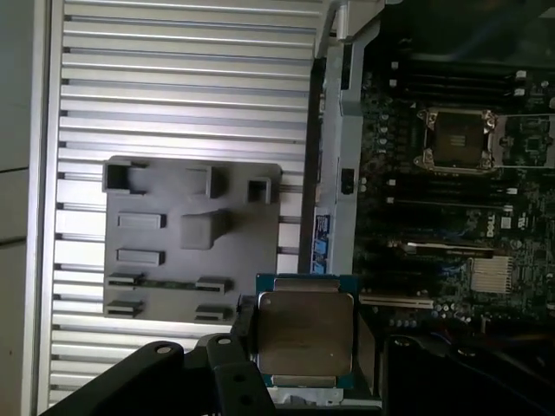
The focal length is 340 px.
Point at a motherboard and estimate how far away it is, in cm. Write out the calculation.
Position in the image: (461, 126)
Edge pixels: (452, 319), (462, 64)
Span in the image = sqrt((462 - 452)^2 + (319 - 64)^2) = 255 px
Actual span: about 30.7 cm
Depth = focal length * actual span / span in the image = 340 * 30.7 / 255 = 40.9 cm
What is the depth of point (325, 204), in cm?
31.4
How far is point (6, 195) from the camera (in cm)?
127.7
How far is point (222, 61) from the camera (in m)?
0.429
